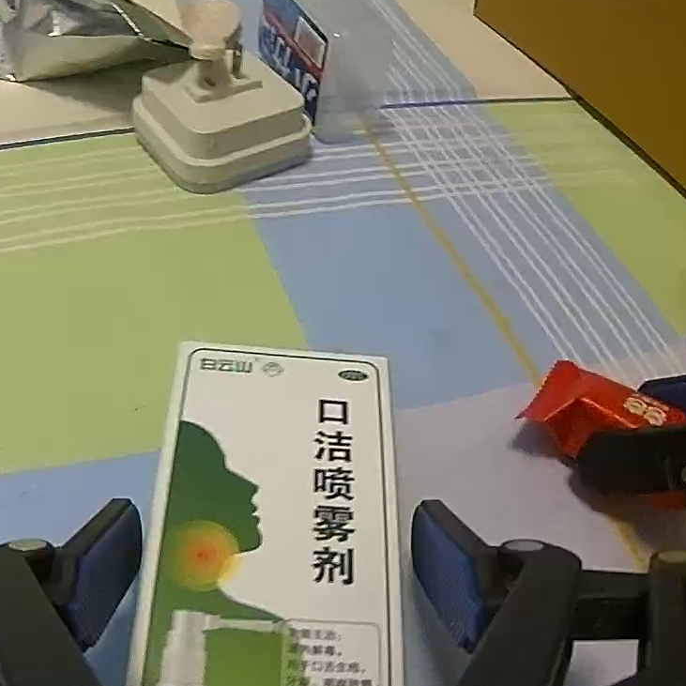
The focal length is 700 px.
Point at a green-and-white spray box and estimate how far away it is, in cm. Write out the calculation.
Location: (280, 525)
Opposite edges: (148, 534), (398, 528)
Apparent size = √((398 − 148)² + (534 − 528)²) = 250 px
Real size ≈ 4.9 cm
Depth = focal length × real size ÷ apparent size = 700 × 4.9 ÷ 250 = 13.7 cm
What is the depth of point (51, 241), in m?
0.25
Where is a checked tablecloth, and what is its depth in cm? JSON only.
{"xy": [10, 309], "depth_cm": 23.1}
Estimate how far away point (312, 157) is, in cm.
30.2
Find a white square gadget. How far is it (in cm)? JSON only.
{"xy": [221, 121], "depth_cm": 26.9}
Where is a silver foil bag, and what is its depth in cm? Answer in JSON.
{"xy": [21, 20], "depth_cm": 29.8}
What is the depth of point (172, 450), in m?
0.14
